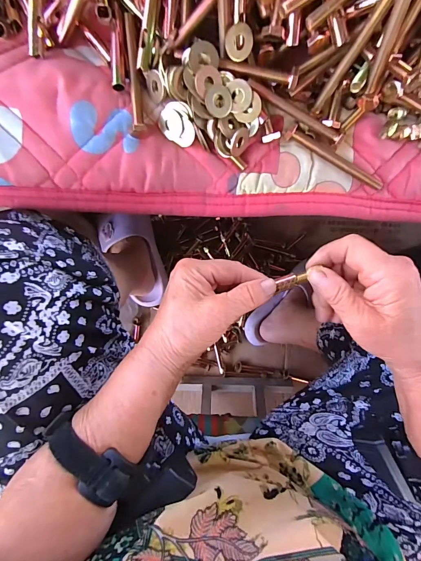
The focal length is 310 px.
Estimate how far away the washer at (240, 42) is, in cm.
25.5
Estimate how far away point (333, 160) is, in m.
0.29
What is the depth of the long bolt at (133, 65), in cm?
27.4
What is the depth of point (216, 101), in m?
0.26
